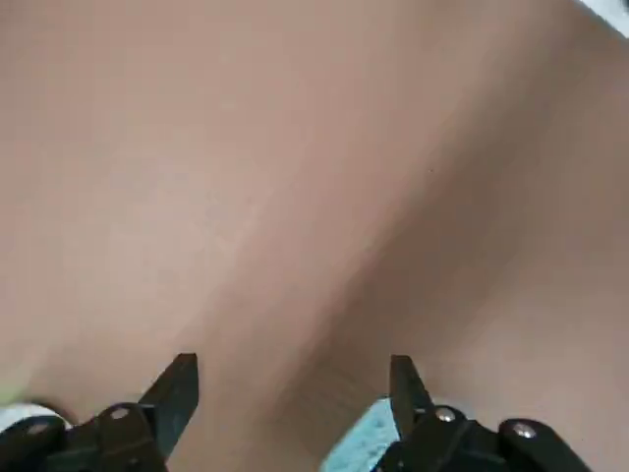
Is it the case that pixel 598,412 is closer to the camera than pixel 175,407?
No.
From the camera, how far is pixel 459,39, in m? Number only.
0.545
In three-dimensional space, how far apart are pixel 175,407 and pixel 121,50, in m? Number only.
0.569
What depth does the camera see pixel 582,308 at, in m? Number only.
0.595
